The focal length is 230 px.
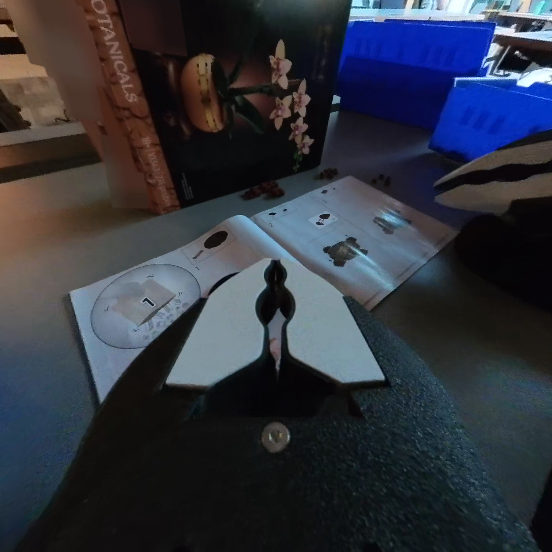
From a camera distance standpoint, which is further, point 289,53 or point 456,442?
point 289,53

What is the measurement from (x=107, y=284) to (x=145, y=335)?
0.237 ft

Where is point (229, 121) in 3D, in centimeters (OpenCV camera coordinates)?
(-5.2, -17.2, 25.9)

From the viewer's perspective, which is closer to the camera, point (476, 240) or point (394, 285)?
point (394, 285)

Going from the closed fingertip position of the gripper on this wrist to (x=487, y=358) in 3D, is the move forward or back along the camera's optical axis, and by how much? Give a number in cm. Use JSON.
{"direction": "forward", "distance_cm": 4.5}

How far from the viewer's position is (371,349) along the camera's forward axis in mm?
73

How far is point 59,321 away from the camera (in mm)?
192

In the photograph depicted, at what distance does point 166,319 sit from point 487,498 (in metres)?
0.204

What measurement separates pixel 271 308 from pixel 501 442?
18.0 cm

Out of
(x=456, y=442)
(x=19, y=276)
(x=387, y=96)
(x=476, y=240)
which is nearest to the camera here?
(x=456, y=442)

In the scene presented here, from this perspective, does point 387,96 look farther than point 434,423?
Yes

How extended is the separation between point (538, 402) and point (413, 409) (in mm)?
204

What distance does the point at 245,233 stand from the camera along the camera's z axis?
0.847 feet

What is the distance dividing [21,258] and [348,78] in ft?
2.267

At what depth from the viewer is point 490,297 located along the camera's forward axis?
0.752 feet

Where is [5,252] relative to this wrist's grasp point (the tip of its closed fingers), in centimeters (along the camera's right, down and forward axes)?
(-27.5, -1.5, 9.1)

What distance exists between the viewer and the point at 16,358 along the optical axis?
6.74 inches

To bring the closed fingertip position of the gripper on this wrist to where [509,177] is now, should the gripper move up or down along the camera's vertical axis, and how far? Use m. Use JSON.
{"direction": "up", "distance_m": 0.083}

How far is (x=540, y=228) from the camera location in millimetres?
197

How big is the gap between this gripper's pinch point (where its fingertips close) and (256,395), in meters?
0.095

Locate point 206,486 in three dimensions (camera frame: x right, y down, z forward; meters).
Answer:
(-0.013, 0.039, 0.043)

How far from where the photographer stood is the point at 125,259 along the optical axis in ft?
0.780

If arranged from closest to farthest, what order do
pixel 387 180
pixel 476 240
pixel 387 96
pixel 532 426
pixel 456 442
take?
pixel 456 442 → pixel 532 426 → pixel 476 240 → pixel 387 180 → pixel 387 96

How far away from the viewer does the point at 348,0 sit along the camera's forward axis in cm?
24.7

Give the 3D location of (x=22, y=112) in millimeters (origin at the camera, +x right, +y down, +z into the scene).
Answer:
(-2235, -1440, 2040)

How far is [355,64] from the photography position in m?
0.522

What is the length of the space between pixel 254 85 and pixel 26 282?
0.977 ft
